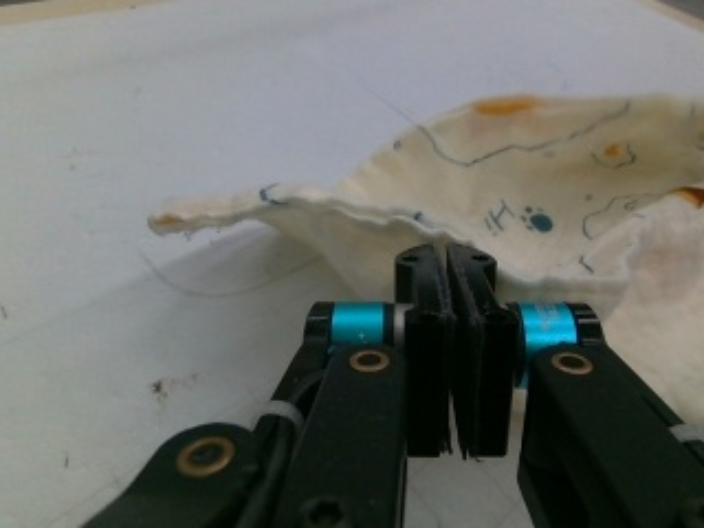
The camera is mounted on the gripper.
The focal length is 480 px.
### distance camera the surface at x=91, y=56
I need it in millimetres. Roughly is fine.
Roughly 260 mm

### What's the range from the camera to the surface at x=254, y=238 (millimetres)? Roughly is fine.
Roughly 184 mm

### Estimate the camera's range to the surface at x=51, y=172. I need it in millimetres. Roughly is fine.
Roughly 199 mm

